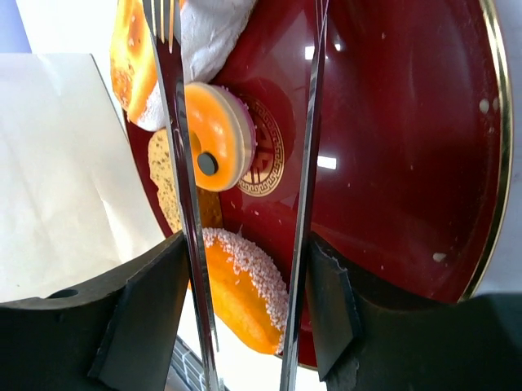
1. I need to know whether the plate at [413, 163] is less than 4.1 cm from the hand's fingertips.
No
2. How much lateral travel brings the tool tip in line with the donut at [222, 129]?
0.6 in to the left
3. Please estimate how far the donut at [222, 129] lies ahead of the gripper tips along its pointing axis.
About 2.5 in
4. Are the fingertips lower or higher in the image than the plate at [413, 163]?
Lower
